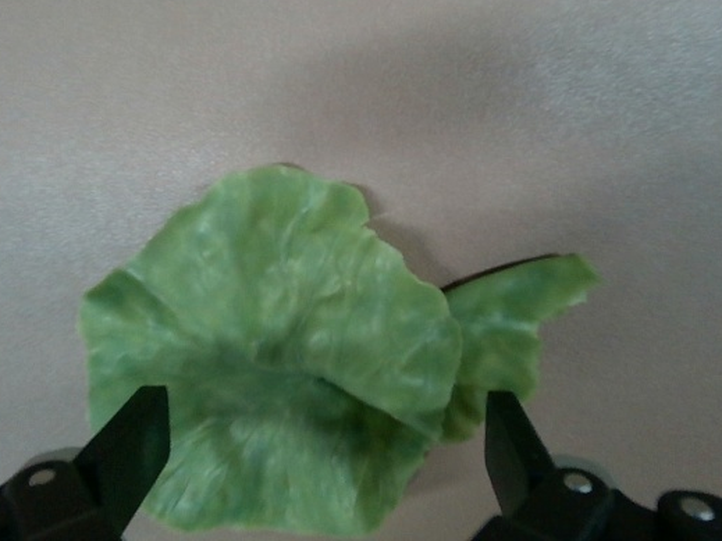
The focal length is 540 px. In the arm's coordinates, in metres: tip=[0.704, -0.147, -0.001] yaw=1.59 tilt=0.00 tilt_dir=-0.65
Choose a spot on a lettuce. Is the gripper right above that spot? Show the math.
Lettuce: pixel (290, 360)
Spot straight below the gripper: (328, 417)
Error right in the picture ≈ -0.010 m
Error up in the picture ≈ 0.020 m
Picture right, in the arm's axes = (cos(yaw), sin(yaw)) = (cos(1.59), sin(1.59)) = (-0.019, 1.000)
Picture up, in the arm's axes = (-sin(yaw), cos(yaw)) = (-1.000, -0.019)
Move = error right * picture right + error up * picture up = -0.010 * (-0.019, 1.000) + 0.020 * (-1.000, -0.019) = (-0.020, -0.010) m
Target = tip + move = (0.704, -0.147) + (-0.020, -0.010) = (0.684, -0.157) m
Length of the move = sqrt((-0.020)^2 + (-0.010)^2) = 0.022 m
Lined up (within 0.02 m)? 0.022 >= 0.02, so no
